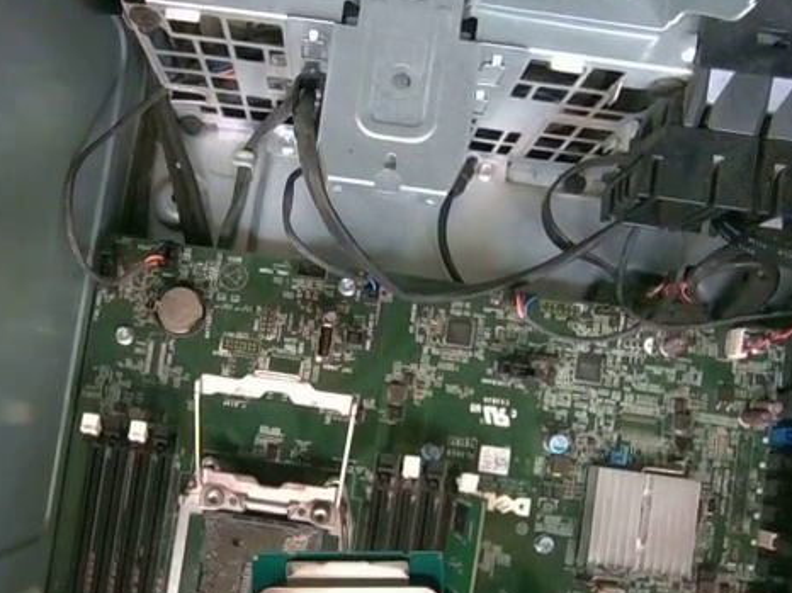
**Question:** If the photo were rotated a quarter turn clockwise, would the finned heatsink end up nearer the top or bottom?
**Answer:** bottom

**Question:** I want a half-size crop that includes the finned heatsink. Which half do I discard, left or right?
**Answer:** left

